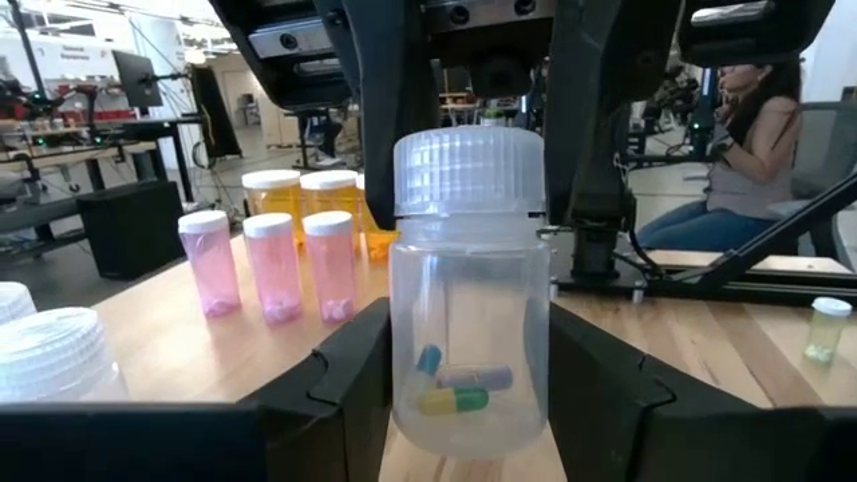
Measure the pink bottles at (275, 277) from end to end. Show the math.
Real size ~ 6.4 cm
Endpoints: (265, 215), (283, 322)
Size in the image = sqrt((283 - 265)**2 + (322 - 215)**2) = 109 px
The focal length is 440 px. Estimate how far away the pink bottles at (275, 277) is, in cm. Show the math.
Depth = focal length * real size / size in the image = 440 * 6.4 / 109 = 25.8 cm
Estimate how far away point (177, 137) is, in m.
3.82
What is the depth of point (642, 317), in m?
0.53
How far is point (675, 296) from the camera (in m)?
0.57
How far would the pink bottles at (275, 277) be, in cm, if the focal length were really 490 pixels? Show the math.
Depth = focal length * real size / size in the image = 490 * 6.4 / 109 = 28.8 cm
